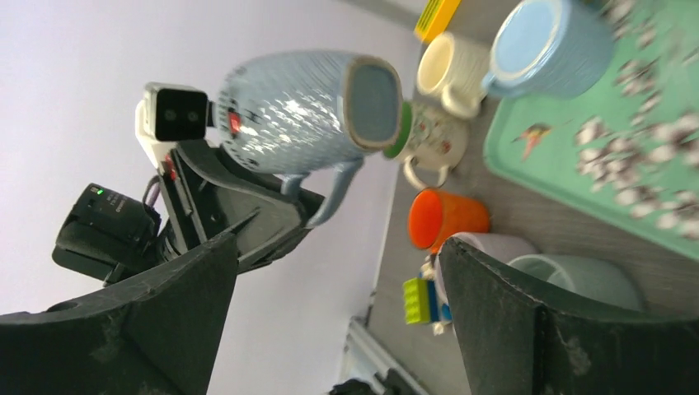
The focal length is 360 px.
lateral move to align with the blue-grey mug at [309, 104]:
1.2 cm to the left.
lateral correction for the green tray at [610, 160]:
27.5 cm to the right.
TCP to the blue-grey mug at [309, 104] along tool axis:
5.1 cm.
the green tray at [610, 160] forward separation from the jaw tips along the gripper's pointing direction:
18.1 cm.
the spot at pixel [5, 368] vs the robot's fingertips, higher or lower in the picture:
Lower.
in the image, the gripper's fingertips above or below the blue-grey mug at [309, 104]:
Below.
